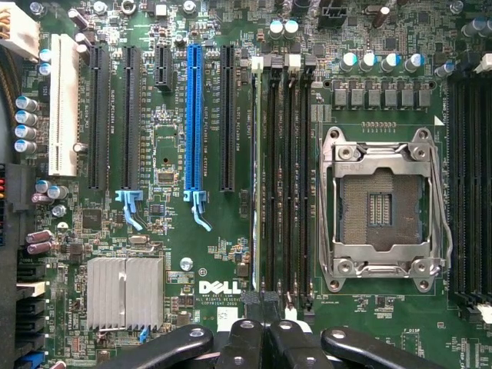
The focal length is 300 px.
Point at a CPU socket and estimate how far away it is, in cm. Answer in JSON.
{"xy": [380, 187], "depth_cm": 18.9}
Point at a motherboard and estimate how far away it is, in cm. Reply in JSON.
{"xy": [226, 154], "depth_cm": 19.0}
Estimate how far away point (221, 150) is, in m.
0.19
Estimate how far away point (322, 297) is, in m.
0.19
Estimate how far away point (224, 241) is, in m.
0.19
